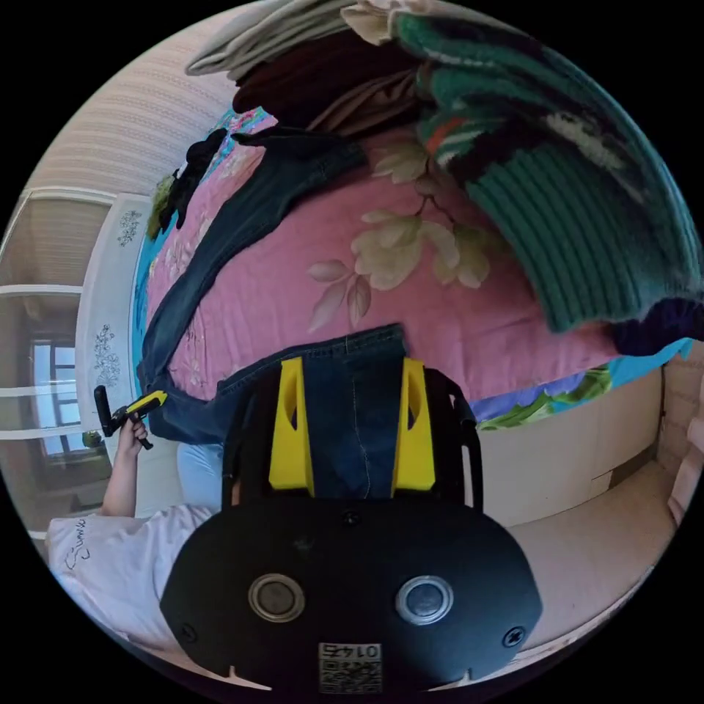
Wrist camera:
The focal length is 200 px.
(1) How far away does pixel (177, 356) sit from the point where this was shot? In centimeters, please. No need to be exact. Number only.
Solution: 42
(2) Find the distance between pixel (178, 264) and pixel (511, 413). In centimeters, please. No need to be exact. Number only.
Solution: 81
(3) Please report the distance between the lens and pixel (178, 264). In centimeters, please. No need to be exact. Number only.
Solution: 45
(4) Distance to pixel (202, 449) exceeds distance to pixel (511, 413) by how much? In centimeters, please. No need to be exact. Number only.
Solution: 34
(5) What's the z-distance of pixel (499, 240) from the camera? In centimeters, please. No need to be exact. Number only.
Solution: 13
(6) Find the distance between pixel (181, 314) and the camera. In centimeters, please. No need to be exact. Number only.
Solution: 40
(7) Quick sanity check: pixel (474, 273) more than 10 centimeters out from the camera?
Solution: yes
(8) I'm wondering how far pixel (177, 356) is from pixel (202, 449). In centimeters, please. No need to be exact. Number only.
Solution: 29
